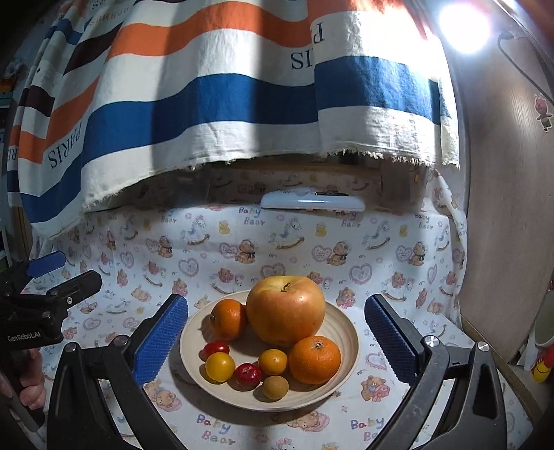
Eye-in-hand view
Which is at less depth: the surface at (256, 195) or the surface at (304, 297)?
the surface at (304, 297)
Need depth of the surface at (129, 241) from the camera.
roughly 305 millimetres
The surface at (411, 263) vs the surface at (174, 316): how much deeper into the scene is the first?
roughly 190 millimetres
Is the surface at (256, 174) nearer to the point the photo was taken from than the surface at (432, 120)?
no
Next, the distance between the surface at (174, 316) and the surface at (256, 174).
roughly 350 millimetres
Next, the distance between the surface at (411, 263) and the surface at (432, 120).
roughly 212 millimetres
